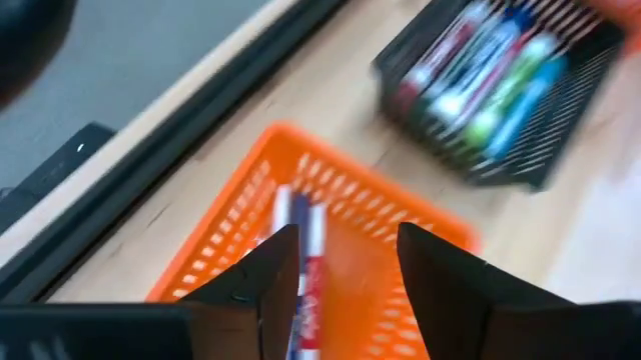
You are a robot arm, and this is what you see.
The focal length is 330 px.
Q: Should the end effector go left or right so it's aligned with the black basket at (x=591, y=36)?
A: right
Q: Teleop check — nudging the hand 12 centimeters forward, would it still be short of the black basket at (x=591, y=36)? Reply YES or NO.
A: YES
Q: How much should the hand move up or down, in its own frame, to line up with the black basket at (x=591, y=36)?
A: up 7.5 centimeters
